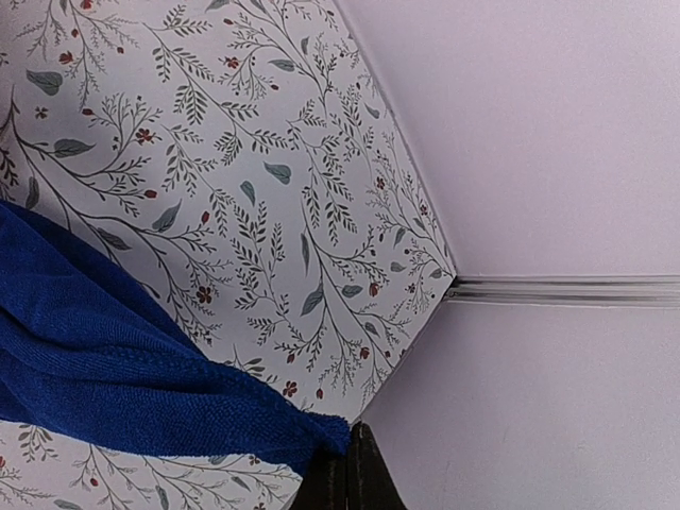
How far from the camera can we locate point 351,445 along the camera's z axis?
0.080 m

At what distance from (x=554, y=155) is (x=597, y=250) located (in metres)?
0.145

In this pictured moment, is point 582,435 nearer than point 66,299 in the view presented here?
No

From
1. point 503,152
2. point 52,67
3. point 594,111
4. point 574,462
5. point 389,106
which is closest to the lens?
point 52,67

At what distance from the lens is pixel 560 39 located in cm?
28.7

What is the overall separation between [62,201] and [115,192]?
4.2 cm

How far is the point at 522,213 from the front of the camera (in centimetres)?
44.5

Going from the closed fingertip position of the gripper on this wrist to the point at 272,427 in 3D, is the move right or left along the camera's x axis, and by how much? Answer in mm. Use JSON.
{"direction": "left", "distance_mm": 21}

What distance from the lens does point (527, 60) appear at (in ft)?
1.066

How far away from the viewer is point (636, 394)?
28.2 cm

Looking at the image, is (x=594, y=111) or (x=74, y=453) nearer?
(x=74, y=453)

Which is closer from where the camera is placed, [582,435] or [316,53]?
[582,435]

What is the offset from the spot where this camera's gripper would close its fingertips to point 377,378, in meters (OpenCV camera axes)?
(0.042, 0.100, 0.325)

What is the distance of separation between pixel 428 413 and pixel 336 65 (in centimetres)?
43.6

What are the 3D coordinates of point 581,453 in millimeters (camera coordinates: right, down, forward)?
(241, 201, 269)

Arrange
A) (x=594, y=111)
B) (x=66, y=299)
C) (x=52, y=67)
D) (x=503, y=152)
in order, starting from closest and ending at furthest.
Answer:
(x=66, y=299), (x=52, y=67), (x=594, y=111), (x=503, y=152)

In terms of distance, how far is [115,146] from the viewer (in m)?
0.231

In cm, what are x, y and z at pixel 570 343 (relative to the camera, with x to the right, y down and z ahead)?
(29.2, 11.7, 39.1)

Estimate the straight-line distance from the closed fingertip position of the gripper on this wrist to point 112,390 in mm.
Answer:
87

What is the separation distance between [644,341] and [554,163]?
25.0 cm

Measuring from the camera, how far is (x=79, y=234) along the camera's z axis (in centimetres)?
21.3

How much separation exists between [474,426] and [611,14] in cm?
47.1

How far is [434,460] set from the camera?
0.350 meters

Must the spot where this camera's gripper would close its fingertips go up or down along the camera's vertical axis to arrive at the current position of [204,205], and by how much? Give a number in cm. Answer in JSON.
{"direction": "up", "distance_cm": 9.1}

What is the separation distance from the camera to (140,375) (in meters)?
0.111

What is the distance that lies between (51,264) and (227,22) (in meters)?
0.272

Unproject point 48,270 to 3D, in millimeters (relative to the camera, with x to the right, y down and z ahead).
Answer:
(-159, 10, 151)
